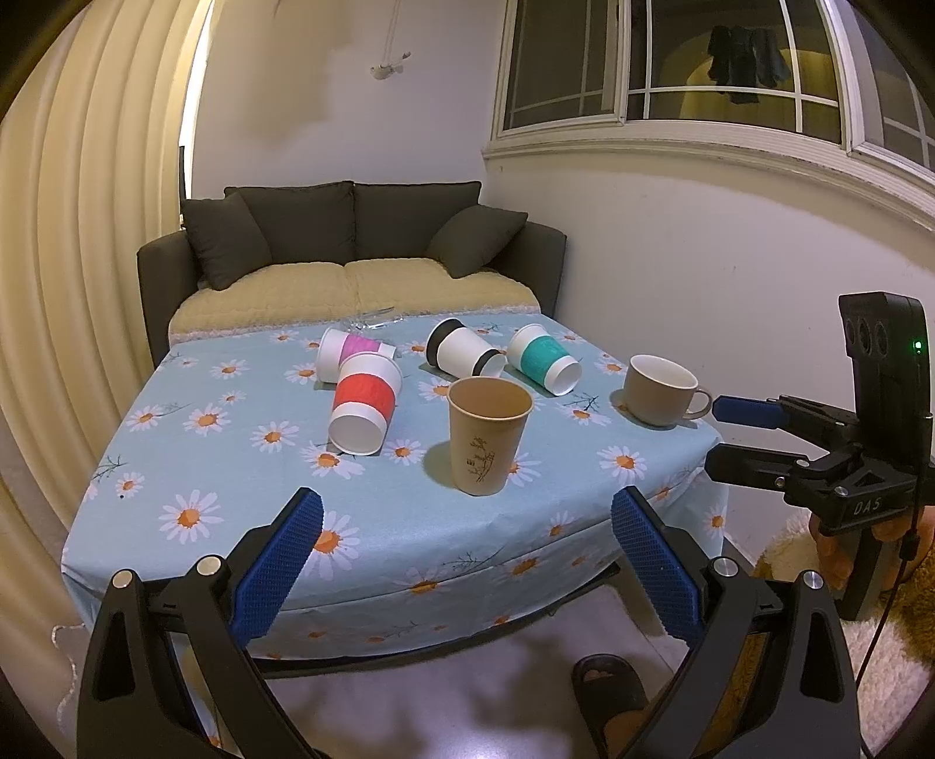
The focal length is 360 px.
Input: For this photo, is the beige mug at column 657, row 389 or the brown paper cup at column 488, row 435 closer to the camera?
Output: brown paper cup
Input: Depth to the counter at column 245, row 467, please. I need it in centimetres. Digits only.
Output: 29.4
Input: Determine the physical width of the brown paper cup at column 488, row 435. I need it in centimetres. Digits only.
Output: 5.7
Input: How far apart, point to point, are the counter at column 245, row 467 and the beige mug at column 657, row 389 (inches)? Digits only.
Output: 18.2
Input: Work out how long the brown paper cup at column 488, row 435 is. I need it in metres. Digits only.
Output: 0.102
